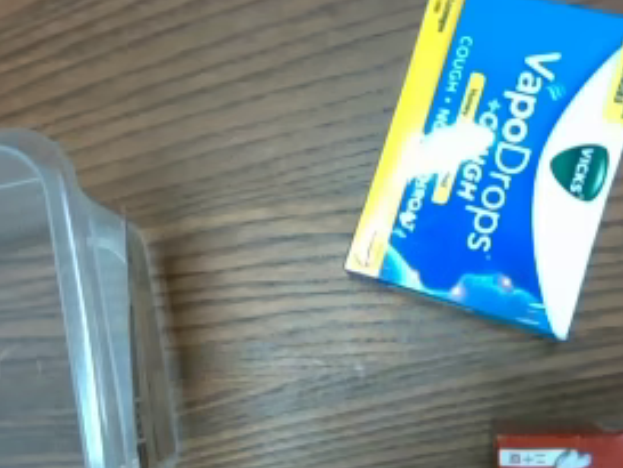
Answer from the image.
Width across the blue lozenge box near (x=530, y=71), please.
7.9 centimetres
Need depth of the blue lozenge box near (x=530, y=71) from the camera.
25.9 centimetres
